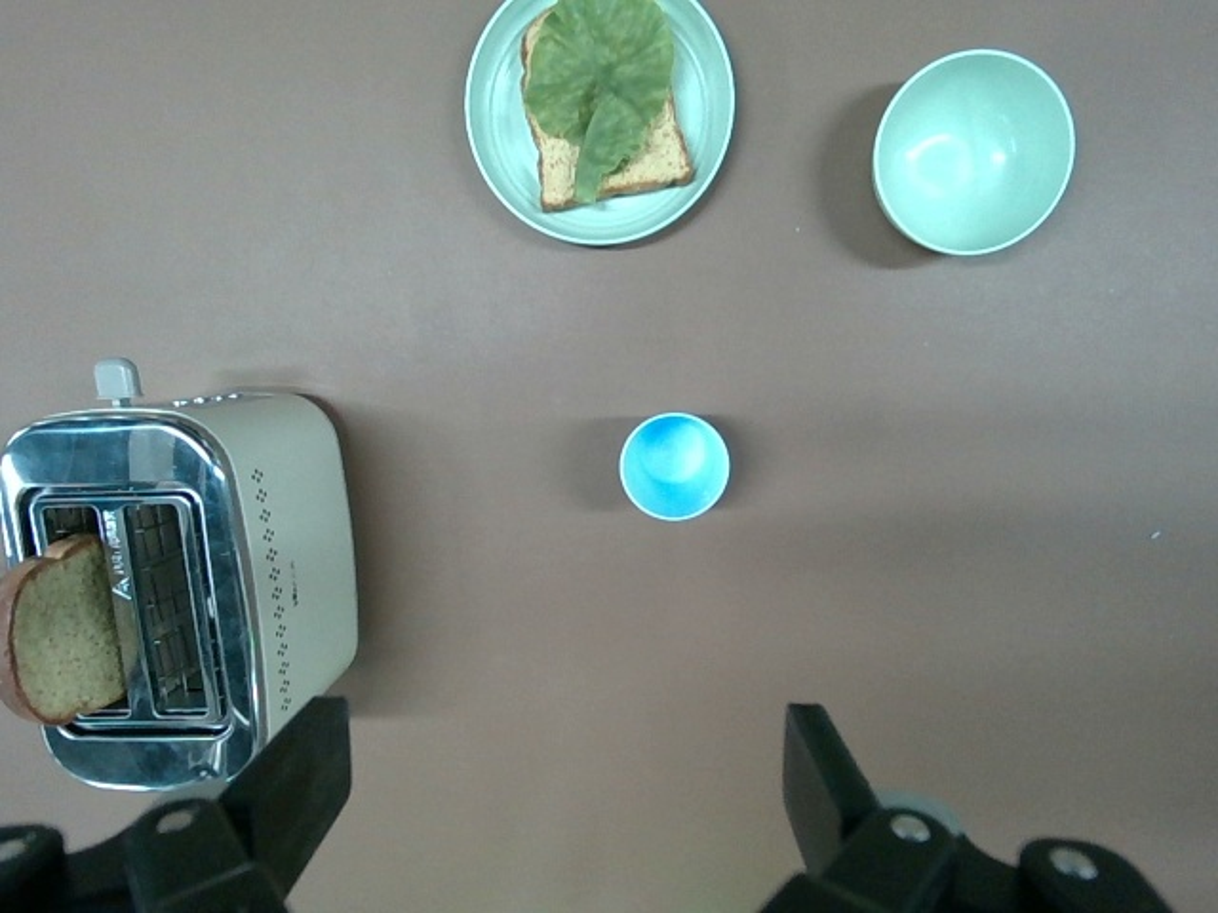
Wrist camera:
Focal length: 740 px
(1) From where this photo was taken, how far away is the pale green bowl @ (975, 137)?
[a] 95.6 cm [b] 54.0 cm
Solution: b
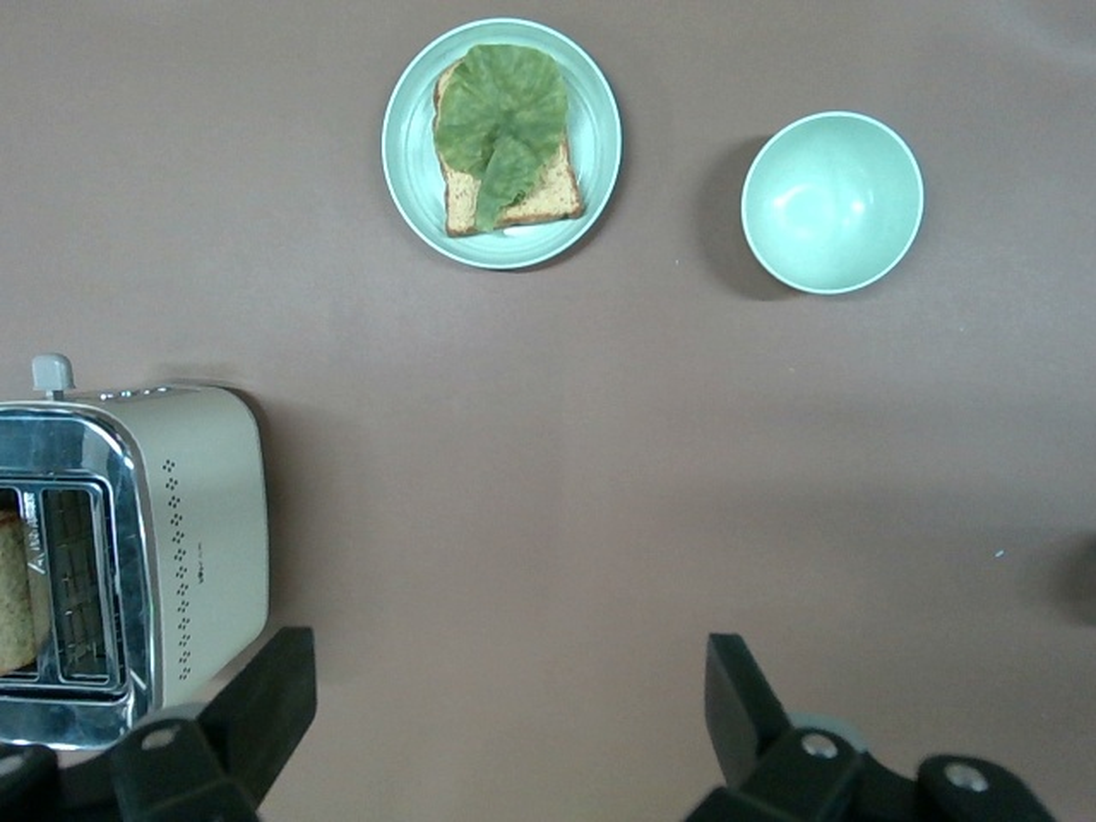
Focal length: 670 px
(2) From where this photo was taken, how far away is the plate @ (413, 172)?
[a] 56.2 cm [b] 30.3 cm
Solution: a
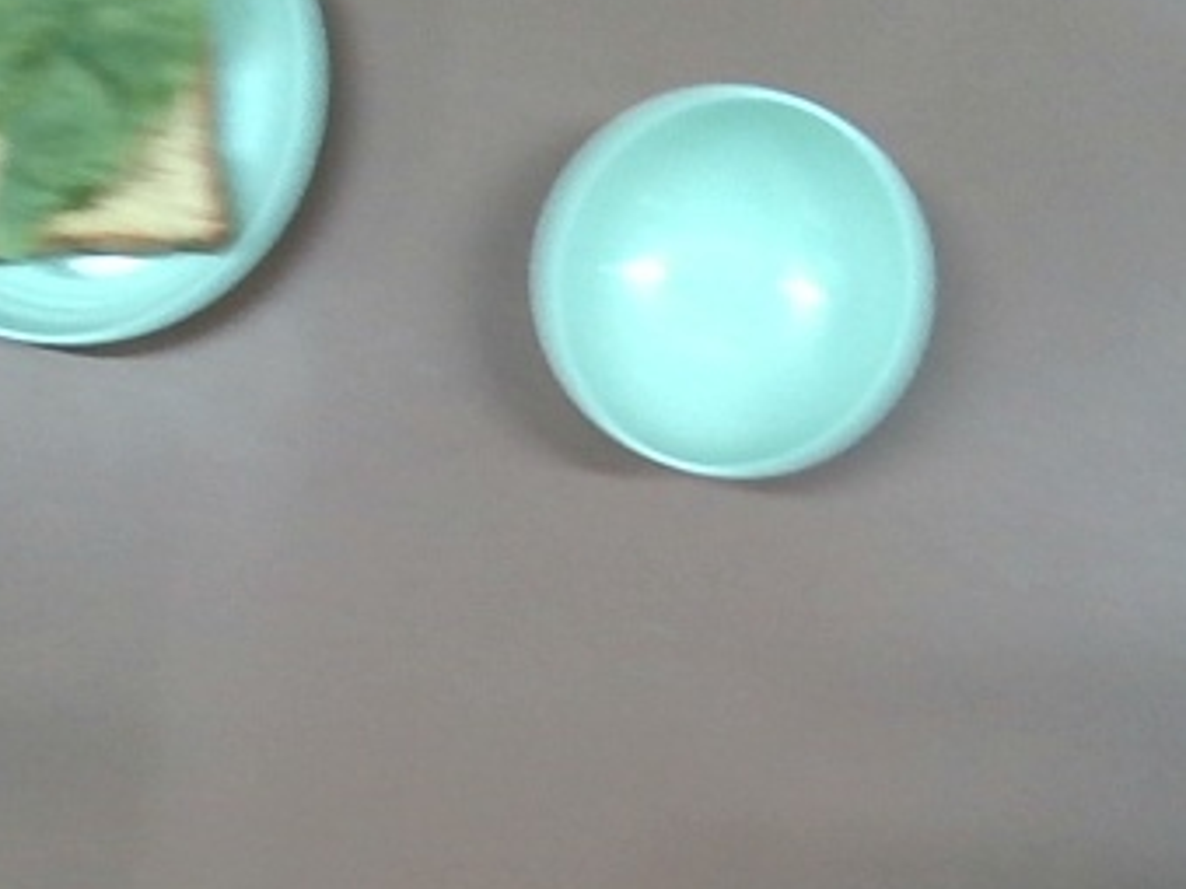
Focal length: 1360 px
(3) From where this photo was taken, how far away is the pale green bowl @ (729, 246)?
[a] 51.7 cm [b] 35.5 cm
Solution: a
